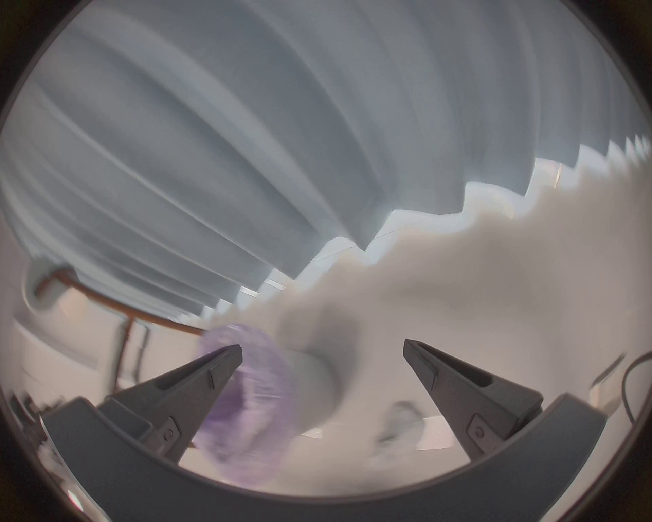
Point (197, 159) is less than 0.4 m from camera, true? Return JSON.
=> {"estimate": true}
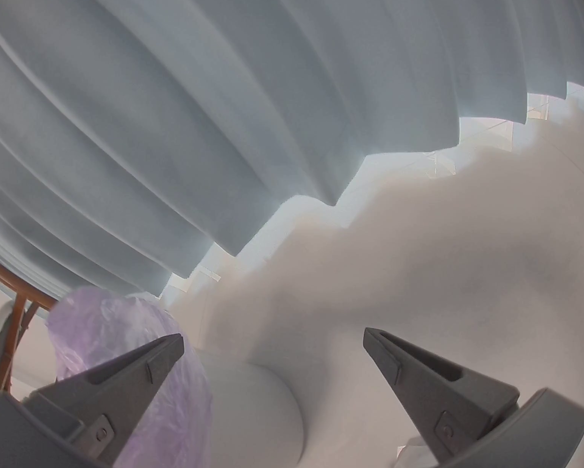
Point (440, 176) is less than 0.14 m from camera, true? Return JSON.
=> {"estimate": false}
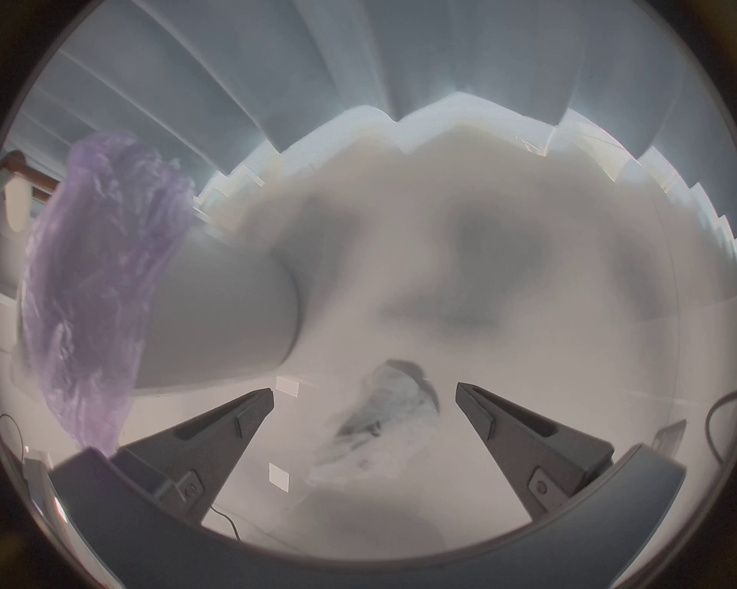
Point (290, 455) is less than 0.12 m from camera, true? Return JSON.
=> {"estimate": false}
